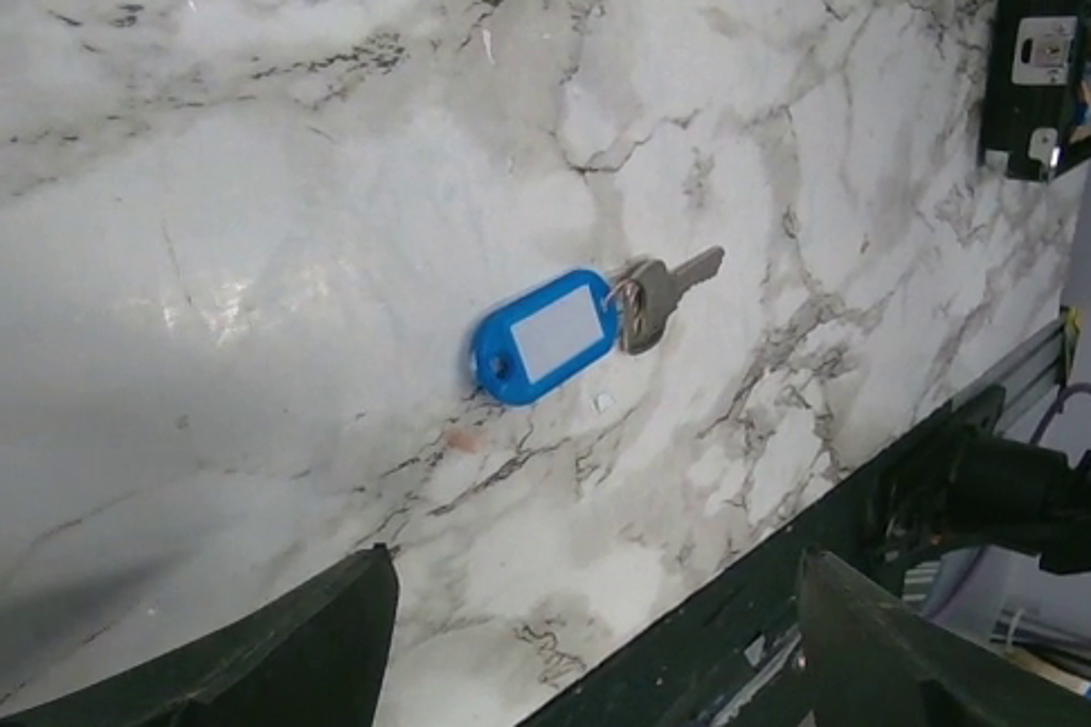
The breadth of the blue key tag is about 23 millimeters.
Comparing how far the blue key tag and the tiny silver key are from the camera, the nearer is the blue key tag.
